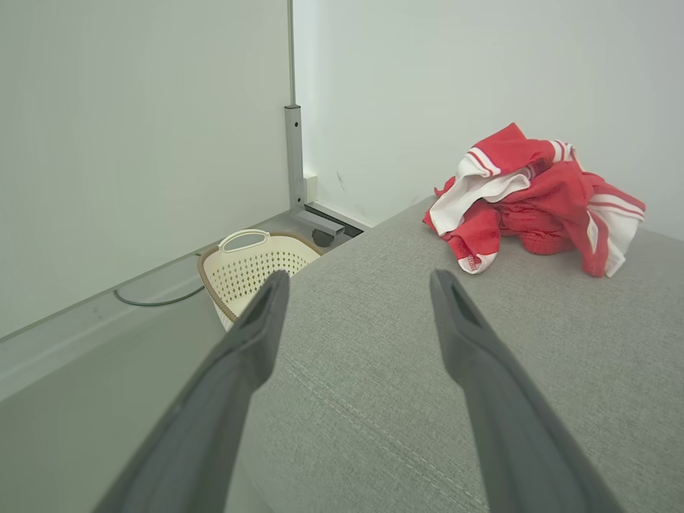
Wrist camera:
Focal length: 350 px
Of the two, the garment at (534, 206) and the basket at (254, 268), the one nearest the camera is the garment.
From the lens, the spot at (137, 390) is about 62.1 centimeters away.
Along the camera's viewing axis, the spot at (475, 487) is 19.2 centimeters out.
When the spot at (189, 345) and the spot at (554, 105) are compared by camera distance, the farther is the spot at (189, 345).
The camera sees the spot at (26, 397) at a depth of 59.3 centimeters.
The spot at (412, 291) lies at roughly 32.5 centimeters from the camera.
